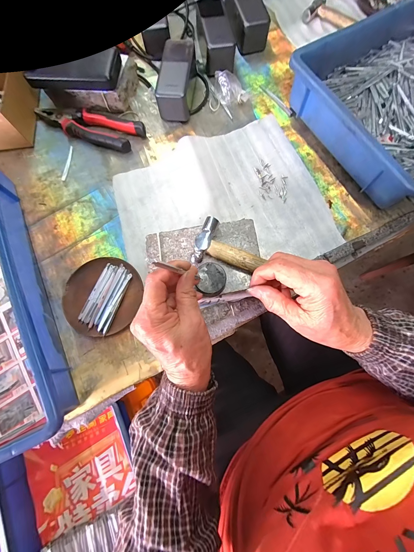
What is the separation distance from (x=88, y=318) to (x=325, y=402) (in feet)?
1.094

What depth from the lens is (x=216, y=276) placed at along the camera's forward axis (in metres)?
0.278

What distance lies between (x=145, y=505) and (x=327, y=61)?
0.657 m

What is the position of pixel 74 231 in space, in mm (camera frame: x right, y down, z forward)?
(-220, -73, 393)

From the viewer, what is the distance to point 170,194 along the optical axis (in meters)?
0.398

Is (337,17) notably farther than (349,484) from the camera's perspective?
Yes

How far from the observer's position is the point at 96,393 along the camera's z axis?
1.061ft

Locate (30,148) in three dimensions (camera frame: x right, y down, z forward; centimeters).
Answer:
(-32.6, -23.5, 43.8)

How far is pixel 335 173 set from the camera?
40.5cm

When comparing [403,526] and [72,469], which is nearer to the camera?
[403,526]

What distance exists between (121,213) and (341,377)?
410 mm

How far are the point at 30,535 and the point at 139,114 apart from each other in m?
0.869

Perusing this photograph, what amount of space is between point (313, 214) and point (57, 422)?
440 millimetres

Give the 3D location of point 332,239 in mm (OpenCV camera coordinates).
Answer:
(194, -56, 366)

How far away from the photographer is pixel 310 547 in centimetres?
16.7

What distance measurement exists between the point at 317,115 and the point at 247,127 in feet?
0.381

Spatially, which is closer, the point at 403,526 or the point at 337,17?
the point at 403,526

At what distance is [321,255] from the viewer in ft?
1.174

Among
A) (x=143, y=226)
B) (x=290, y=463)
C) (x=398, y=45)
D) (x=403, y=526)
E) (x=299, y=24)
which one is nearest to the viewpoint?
(x=403, y=526)

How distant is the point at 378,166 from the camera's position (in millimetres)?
330

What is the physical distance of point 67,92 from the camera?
0.437 metres

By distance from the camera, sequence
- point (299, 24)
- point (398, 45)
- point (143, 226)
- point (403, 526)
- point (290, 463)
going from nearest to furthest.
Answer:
point (403, 526) → point (290, 463) → point (143, 226) → point (398, 45) → point (299, 24)

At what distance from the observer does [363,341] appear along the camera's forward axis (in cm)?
22.3
